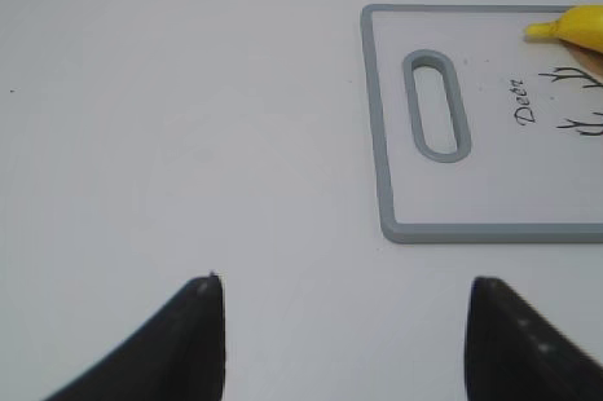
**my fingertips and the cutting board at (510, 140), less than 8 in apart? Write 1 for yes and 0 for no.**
0

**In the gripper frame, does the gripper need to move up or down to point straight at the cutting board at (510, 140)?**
down

